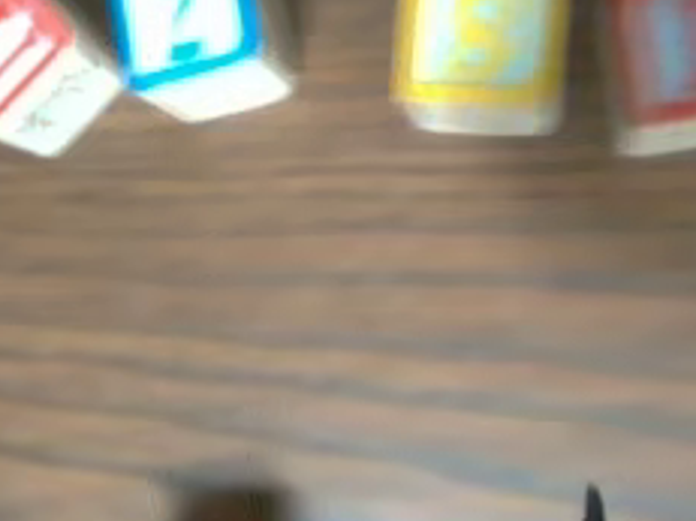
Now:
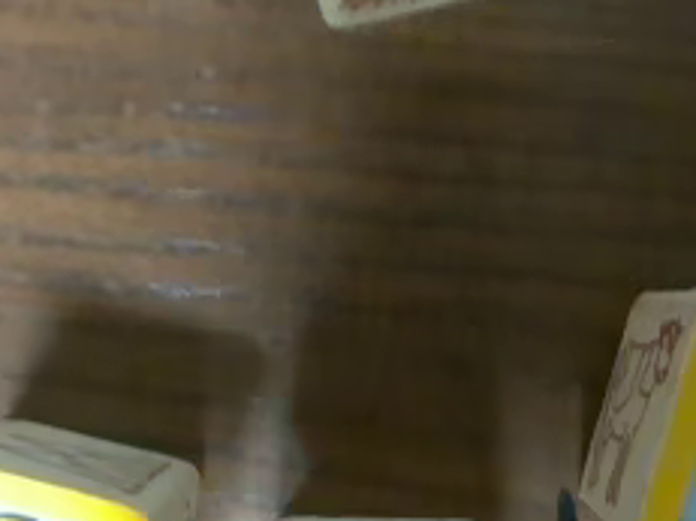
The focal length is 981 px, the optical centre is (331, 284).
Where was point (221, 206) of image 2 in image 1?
out of view
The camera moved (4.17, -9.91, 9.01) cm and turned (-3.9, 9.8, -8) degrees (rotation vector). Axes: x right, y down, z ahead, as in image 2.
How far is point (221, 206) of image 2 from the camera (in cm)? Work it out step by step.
Match in image 1: out of view, so can't triangulate
Depth by eye ≈ 13.8 cm
